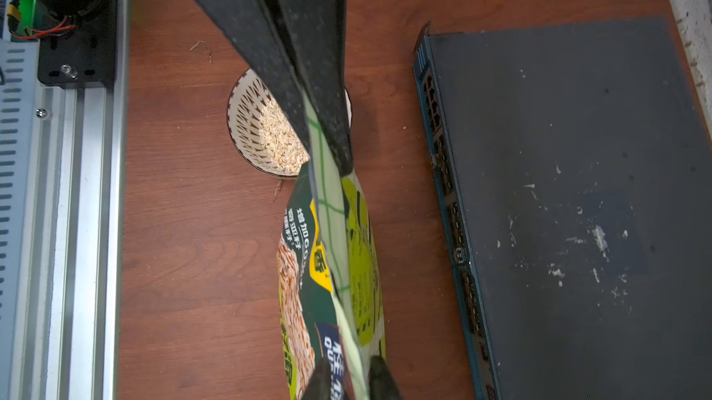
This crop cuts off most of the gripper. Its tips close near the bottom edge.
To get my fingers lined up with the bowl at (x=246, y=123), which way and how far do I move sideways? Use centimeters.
left 11 centimeters
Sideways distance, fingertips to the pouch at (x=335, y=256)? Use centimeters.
left 1 centimeter
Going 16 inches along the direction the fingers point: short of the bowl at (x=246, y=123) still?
no
